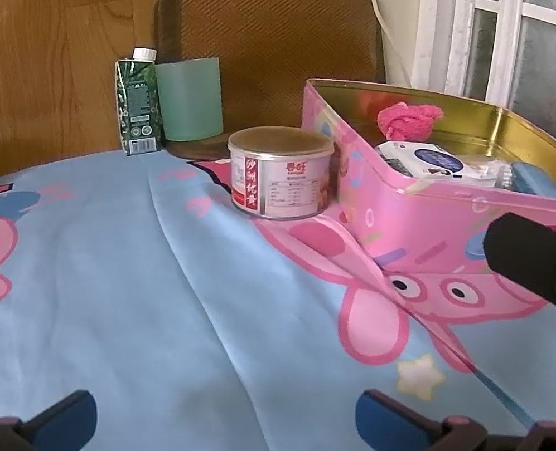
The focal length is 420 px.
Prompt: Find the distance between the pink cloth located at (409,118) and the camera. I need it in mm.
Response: I'd estimate 462 mm.

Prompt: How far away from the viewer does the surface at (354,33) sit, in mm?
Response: 580 mm, roughly.

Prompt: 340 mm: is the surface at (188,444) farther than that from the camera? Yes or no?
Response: No.

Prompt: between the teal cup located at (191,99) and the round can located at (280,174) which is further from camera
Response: The teal cup.

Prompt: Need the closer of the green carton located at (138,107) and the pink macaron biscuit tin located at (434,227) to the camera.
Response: Going with the pink macaron biscuit tin.

